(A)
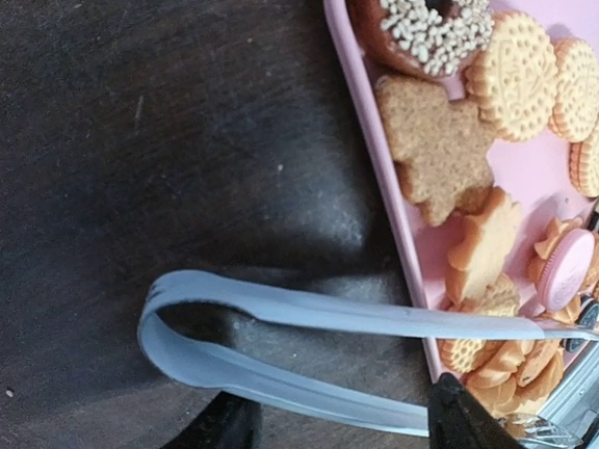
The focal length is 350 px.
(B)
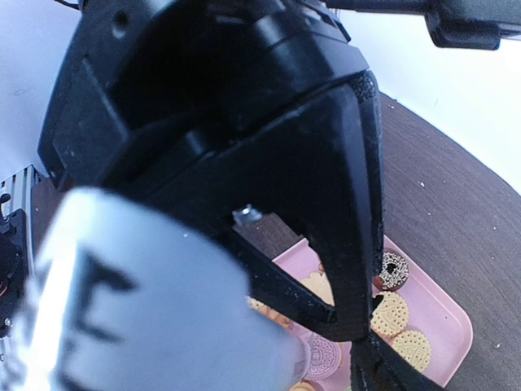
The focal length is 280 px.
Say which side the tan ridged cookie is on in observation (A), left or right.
right

